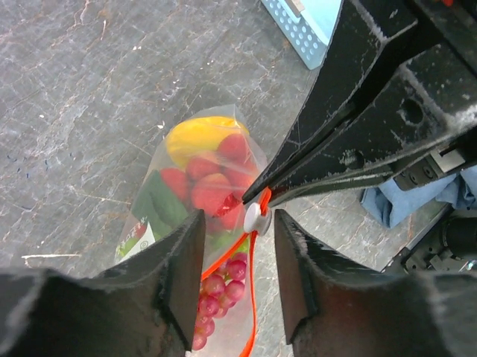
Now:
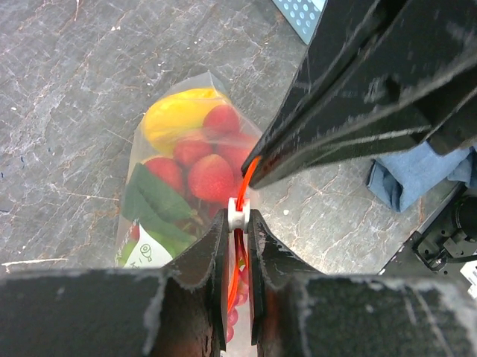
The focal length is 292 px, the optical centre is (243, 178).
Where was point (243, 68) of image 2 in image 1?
[250, 88]
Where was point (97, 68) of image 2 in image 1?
[118, 82]
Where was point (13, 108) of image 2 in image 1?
[41, 115]
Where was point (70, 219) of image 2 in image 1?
[85, 219]
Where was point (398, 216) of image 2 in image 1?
[388, 231]
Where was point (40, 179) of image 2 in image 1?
[61, 181]
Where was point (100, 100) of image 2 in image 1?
[119, 112]
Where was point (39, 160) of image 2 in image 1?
[61, 163]
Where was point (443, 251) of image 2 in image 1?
[429, 267]
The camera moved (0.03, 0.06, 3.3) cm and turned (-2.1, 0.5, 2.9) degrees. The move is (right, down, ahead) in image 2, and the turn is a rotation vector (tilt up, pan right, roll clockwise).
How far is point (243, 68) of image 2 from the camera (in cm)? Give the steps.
In image 1: (250, 88)
Lens distortion: small
Without the rotation = (250, 88) rotated by (2.1, -0.5, -2.9) degrees = (243, 76)
Shift in y = 76 - 68 = 8 px, too small to triangulate
Depth by eye ≈ 41.0 cm
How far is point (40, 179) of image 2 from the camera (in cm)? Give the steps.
In image 1: (61, 181)
Lens distortion: small
Without the rotation = (61, 181) rotated by (2.1, -0.5, -2.9) degrees = (58, 180)
Shift in x = 58 - 40 = 18 px
Pixels from centre = 58 - 243 = -185 px
Depth = (focal length × move right - pixels from centre × move ahead) / shift = (292 × 0.03 - (-185) × 3.3) / 18 = (8.76 - (-610.5)) / 18 = 619.26 / 18 = 34.4 cm
